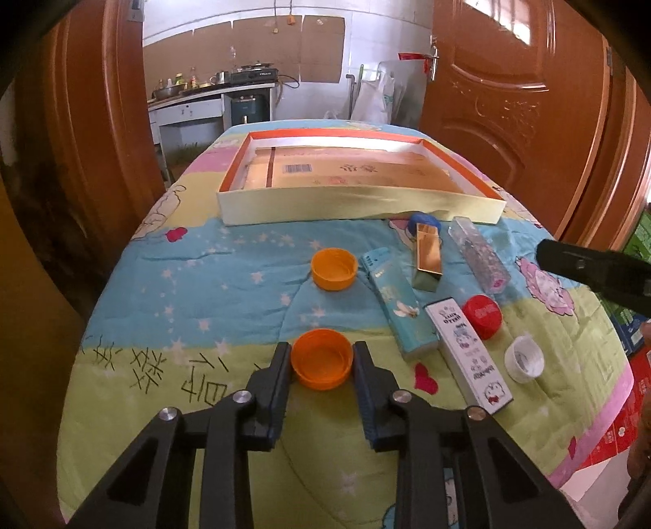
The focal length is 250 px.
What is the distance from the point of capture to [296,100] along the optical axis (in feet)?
5.272

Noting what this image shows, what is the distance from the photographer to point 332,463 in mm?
91

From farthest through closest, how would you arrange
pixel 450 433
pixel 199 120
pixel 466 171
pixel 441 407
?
pixel 199 120, pixel 466 171, pixel 441 407, pixel 450 433

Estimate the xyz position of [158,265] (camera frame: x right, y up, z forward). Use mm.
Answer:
(-129, 15, 165)

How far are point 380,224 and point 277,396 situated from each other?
176mm

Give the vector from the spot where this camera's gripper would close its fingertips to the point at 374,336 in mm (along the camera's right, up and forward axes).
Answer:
(29, 5, 8)

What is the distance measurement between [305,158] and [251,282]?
0.768 feet

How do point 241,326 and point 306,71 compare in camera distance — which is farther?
point 306,71

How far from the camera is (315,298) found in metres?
0.155

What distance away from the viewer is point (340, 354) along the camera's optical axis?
117 millimetres

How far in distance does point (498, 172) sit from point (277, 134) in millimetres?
670

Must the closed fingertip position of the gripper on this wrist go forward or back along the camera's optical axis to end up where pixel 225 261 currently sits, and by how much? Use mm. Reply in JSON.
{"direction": "forward", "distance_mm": 41}

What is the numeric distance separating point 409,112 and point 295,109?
919 mm

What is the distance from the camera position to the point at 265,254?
0.588ft

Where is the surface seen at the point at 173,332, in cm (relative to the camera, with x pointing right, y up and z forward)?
(-8.9, -2.9, 12.8)

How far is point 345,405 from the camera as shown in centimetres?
11.0

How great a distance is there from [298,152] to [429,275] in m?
0.283

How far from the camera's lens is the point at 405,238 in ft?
0.666

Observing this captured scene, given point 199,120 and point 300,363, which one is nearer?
point 300,363

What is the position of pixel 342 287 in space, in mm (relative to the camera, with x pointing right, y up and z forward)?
(12, -2, 158)

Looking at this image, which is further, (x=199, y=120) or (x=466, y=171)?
(x=199, y=120)

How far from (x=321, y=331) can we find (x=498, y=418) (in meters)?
0.114

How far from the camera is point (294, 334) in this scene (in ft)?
0.449

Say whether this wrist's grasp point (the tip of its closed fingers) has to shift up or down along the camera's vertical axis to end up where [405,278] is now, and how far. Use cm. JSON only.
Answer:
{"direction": "up", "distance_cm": 3.8}

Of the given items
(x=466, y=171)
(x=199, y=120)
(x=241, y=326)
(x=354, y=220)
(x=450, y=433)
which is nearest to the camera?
(x=450, y=433)

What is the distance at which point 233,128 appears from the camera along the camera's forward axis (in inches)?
20.46

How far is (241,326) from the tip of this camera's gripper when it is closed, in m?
0.048
